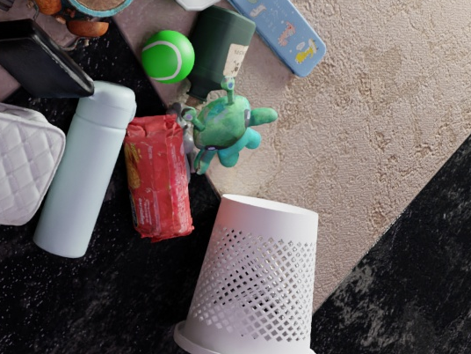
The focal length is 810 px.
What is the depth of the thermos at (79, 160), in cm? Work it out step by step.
Edges: (115, 84), (54, 254)
Real size parallel to the image plane: about 21.4 cm
Size in pixels = sqrt((115 - 54)^2 + (254 - 84)^2) = 181 px
Depth = focal length * real size / size in pixels = 810 * 21.4 / 181 = 95.8 cm
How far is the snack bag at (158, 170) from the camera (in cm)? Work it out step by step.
Edges: (150, 115), (166, 239)
Real size parallel to the image plane: about 15.7 cm
Size in pixels = sqrt((166 - 150)^2 + (239 - 115)^2) = 125 px
Depth = focal length * real size / size in pixels = 810 * 15.7 / 125 = 101.7 cm
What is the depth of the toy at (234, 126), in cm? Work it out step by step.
Edges: (193, 167), (277, 112)
Real size parallel to the image plane: about 13.0 cm
Size in pixels = sqrt((277 - 193)^2 + (167 - 112)^2) = 100 px
Depth = focal length * real size / size in pixels = 810 * 13.0 / 100 = 105.3 cm
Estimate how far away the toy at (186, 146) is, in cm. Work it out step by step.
Edges: (173, 102), (193, 172)
Real size parallel to the image plane: about 9.5 cm
Size in pixels = sqrt((193 - 173)^2 + (172 - 102)^2) = 73 px
Depth = focal length * real size / size in pixels = 810 * 9.5 / 73 = 105.4 cm
